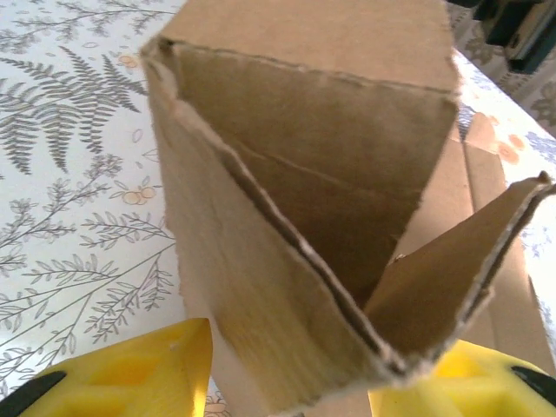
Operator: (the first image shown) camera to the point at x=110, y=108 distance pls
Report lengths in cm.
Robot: 23.4
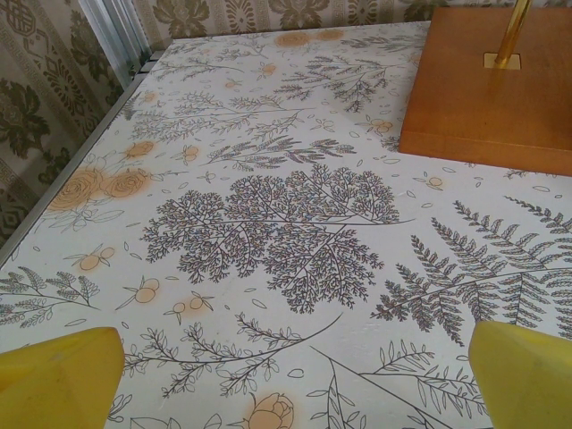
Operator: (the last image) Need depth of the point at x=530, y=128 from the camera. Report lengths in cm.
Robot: 21.4
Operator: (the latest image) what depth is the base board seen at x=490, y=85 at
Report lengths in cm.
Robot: 24.8
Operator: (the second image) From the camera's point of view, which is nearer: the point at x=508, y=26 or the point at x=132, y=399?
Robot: point at x=132, y=399
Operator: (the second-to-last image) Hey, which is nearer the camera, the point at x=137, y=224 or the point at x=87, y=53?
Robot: point at x=137, y=224
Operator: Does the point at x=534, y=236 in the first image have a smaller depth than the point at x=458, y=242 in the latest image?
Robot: No
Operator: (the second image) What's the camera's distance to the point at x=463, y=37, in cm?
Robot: 29.8
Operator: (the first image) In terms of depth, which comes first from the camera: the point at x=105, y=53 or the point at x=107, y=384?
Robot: point at x=107, y=384
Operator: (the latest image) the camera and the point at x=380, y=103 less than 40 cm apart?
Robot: Yes
